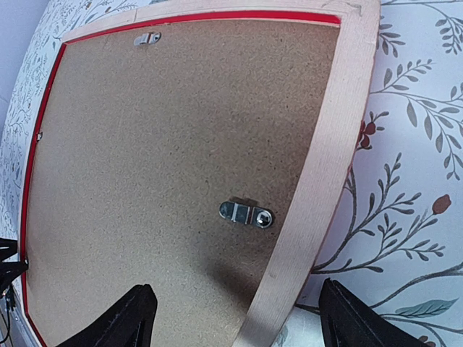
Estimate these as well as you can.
Prompt: How far in front of the end effector tip, along its axis, is the metal clip at (234, 211)? Reply in plain English.
Response: Only counting the approach direction, the metal clip at (234, 211) is forward of the fingertip plane by 0.030 meters.

Prompt: If I want the fingers aimed exactly at the metal clip at (234, 211), how do I shift them without going forward? Reply in plain English.
Response: The alignment correction needed for the metal clip at (234, 211) in the tool frame is 0.001 meters left and 0.025 meters up.

